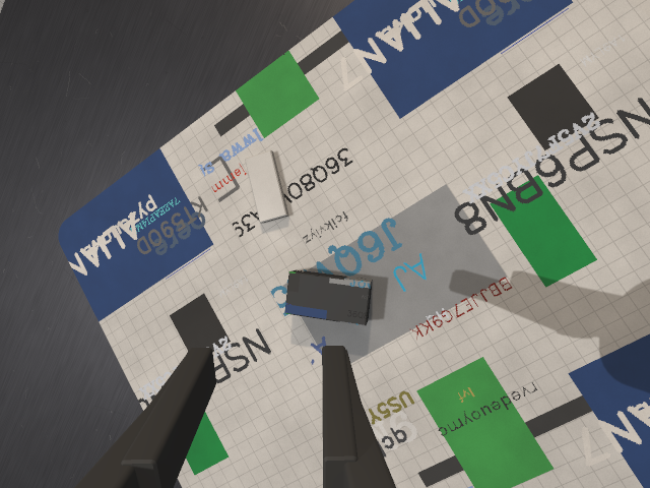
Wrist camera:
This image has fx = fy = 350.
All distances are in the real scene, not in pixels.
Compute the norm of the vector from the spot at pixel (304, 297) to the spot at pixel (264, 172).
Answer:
101 mm
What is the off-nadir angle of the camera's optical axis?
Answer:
12°
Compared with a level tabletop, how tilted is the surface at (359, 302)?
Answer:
0°
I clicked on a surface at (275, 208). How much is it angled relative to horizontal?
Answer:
0°
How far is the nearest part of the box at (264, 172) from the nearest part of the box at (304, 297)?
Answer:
42 mm
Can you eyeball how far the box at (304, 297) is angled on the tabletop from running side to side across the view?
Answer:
6°
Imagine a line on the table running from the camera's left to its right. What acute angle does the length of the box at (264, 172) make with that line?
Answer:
76°
